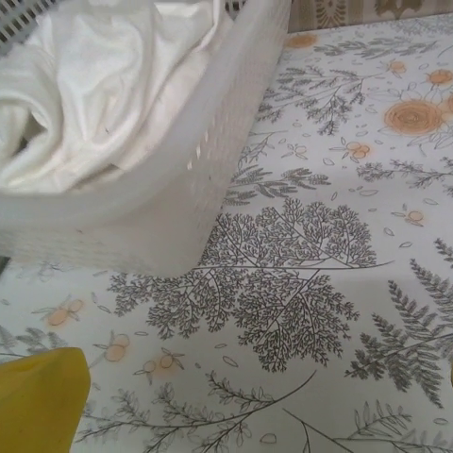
Prompt: If I pad the canvas so the basket at (147, 222) ends up centred, which side needs no padding, left or right?
Response: right

Prompt: Would the cloth at (75, 92) be on the right or left hand side of a person looking over the camera's shoulder?
Response: left

Prompt: Were the cloth at (75, 92) exchanged with an item placed at the very middle of the picture, in which direction, left or right, would the item be carried?
Response: left

